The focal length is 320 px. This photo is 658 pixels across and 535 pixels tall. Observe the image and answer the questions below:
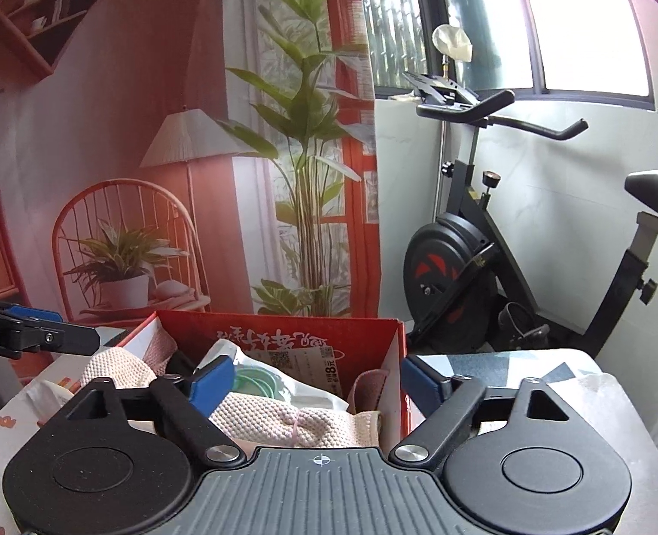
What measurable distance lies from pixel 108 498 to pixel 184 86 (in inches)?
31.69

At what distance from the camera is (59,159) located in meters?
0.542

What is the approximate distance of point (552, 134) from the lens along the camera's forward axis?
73.1 cm

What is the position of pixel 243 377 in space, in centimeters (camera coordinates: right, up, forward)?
(-8.1, -10.3, 28.5)

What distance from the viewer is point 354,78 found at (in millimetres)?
752

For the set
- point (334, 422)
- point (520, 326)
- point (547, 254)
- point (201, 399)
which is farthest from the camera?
point (547, 254)

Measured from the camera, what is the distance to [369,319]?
0.327m

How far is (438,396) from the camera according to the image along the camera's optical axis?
9.6 cm

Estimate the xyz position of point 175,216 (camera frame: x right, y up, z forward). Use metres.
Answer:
(-0.371, 0.127, 0.712)

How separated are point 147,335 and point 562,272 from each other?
112.6cm

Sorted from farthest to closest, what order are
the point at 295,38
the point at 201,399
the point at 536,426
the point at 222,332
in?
the point at 295,38
the point at 222,332
the point at 201,399
the point at 536,426

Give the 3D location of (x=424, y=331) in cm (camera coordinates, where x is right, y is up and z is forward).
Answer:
(36.4, -23.8, 116.5)

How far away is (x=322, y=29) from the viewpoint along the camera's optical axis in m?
0.678

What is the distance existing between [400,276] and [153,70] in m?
1.197

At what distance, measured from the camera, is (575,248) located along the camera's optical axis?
0.794 meters

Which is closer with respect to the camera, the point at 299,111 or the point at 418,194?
the point at 299,111

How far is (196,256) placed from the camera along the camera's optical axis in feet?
2.506

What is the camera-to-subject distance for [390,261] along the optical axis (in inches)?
52.55

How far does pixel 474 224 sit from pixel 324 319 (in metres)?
0.745

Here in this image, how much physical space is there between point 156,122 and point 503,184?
44.89 inches

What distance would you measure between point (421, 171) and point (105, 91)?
1.181 m

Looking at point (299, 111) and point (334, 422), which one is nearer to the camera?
point (334, 422)

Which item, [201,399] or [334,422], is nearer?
[201,399]
